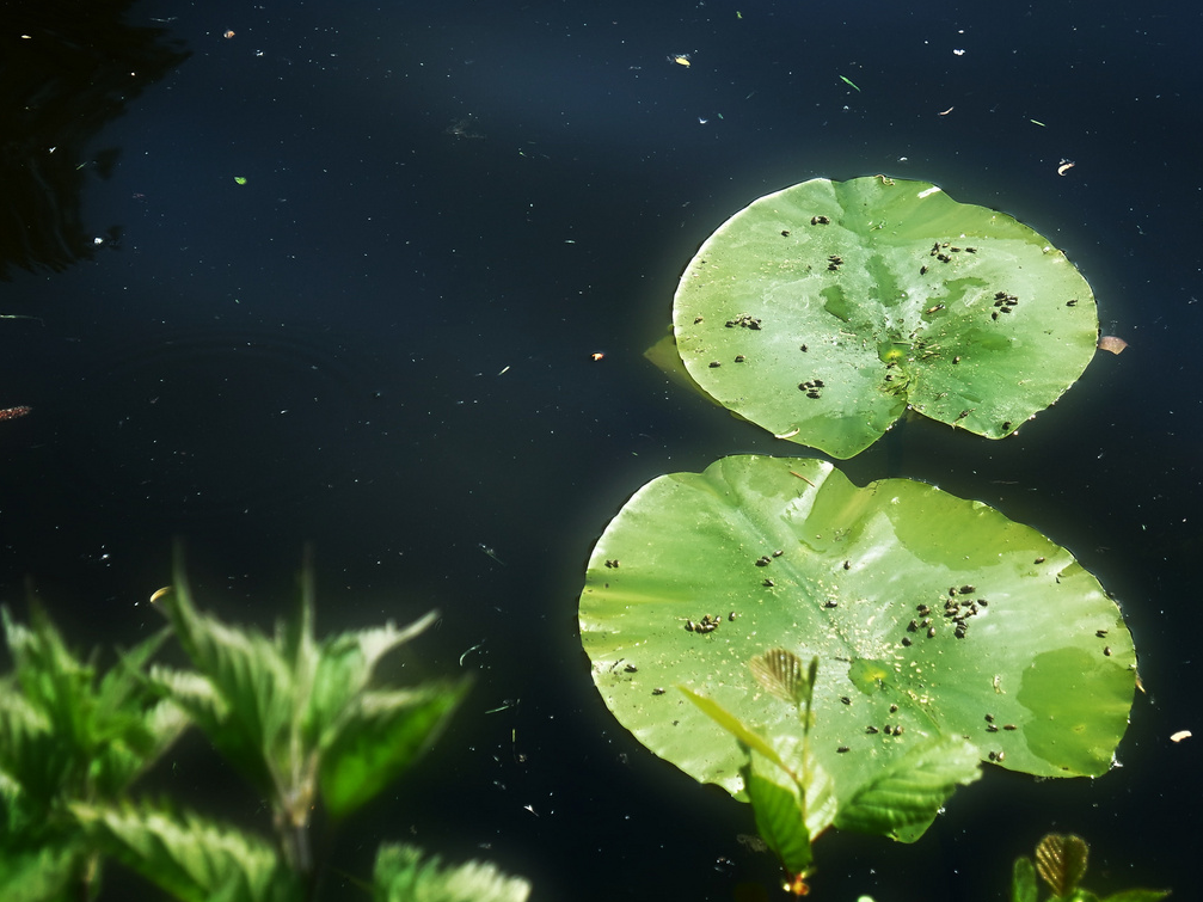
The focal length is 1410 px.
Determine the length of the green aquatic plant located at column 873, row 626. Answer in mm. Answer in JSON.
=> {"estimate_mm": 280}
Please report the distance between the lens and the green aquatic plant located at column 873, row 626. Answer in mm. Answer in JSON.
=> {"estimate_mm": 715}
